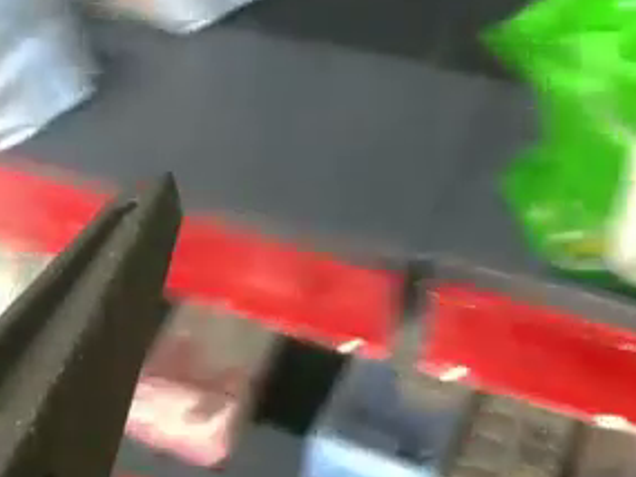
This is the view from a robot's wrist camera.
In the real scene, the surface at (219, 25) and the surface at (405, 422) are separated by 37.5 cm, point to point.
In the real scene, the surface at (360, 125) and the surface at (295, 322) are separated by 10.5 cm, point to point.
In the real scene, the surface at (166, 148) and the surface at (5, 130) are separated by 8.1 cm, point to point.
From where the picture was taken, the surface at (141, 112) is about 39.3 cm away.
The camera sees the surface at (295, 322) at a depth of 33.8 cm.
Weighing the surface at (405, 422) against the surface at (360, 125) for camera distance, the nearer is the surface at (360, 125).
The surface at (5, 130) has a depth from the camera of 38.1 cm.
